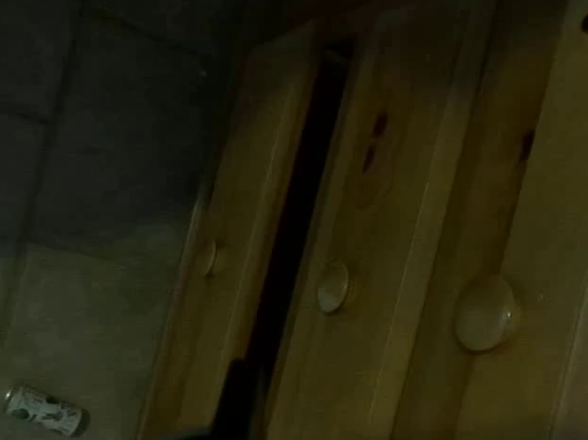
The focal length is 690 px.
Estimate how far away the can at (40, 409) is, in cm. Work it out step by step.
Physical size ≈ 11.6 cm
Edges: (4, 396), (86, 426)
Size in pixels = sqrt((86 - 4)^2 + (426 - 396)^2) = 87 px
Distance = focal length * physical size / size in pixels = 690 * 11.6 / 87 = 92.0 cm
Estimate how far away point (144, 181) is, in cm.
99.8
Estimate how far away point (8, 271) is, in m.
0.927
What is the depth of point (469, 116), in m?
0.507
